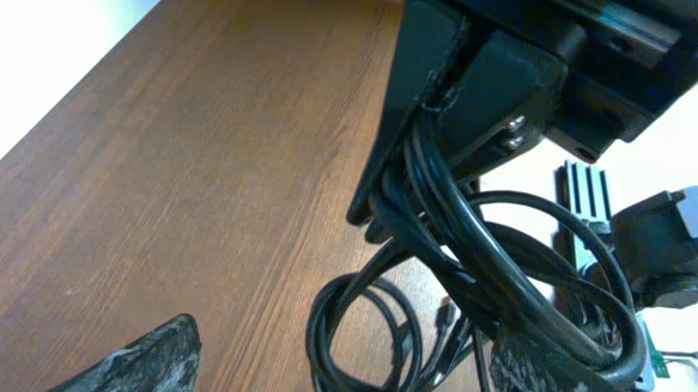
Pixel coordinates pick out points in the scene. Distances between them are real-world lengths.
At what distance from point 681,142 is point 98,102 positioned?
924 mm

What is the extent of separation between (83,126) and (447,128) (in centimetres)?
60.5

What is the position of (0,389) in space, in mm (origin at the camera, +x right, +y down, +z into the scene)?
(-331, 184, 369)

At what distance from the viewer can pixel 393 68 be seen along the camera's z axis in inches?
4.96

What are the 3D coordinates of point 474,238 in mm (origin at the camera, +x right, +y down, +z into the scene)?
(34, 12, 105)

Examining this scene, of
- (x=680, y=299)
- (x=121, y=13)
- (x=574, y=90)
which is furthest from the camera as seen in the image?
(x=121, y=13)

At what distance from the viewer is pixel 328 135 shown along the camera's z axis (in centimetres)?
57.8

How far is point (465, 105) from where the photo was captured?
0.117 metres

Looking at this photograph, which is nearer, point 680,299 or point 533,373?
point 533,373

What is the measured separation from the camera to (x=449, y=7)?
0.117 meters

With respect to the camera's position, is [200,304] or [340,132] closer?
[200,304]

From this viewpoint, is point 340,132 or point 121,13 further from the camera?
point 121,13

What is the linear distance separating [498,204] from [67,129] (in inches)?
24.13

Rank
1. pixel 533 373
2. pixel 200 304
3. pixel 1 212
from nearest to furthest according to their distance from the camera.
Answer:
pixel 533 373 → pixel 200 304 → pixel 1 212

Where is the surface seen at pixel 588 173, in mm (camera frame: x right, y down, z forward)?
(340, -31, 544)

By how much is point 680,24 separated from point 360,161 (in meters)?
0.465

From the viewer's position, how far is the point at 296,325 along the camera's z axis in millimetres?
420

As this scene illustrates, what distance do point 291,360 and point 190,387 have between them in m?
0.336

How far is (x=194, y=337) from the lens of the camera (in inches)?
3.61

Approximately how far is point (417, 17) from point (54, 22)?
635 millimetres

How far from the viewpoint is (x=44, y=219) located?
47.2 cm

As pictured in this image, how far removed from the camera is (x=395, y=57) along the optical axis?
0.411ft

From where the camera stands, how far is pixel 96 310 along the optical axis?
0.415 meters
